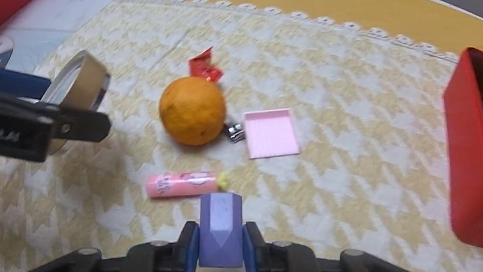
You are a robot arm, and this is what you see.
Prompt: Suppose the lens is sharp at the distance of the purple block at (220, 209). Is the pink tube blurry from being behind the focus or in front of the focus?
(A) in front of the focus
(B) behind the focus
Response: (B) behind the focus

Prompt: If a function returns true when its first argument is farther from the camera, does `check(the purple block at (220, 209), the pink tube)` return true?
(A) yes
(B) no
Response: (B) no

